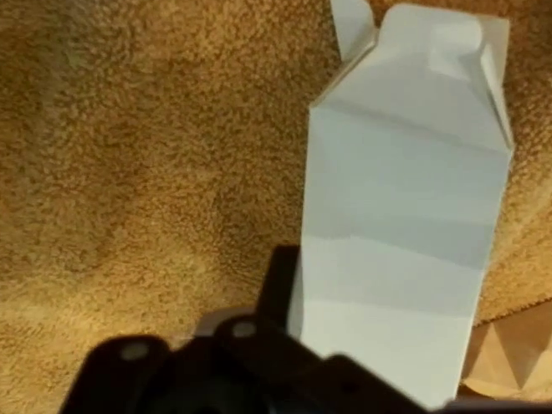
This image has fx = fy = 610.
* **z offset the towel near (109, 172) from the carton near (400, 206):** 59 mm
* **z offset the spot at (206, 280) from the spot at (464, 210):** 92 mm
* **z offset the spot at (268, 17) from the spot at (191, 409):** 58 mm
* **z offset the spot at (521, 283) from the spot at (27, 33):** 57 mm
* **the spot at (392, 294) camera range:** 170 mm
* **distance the towel near (109, 172) to the spot at (191, 409):** 117 mm
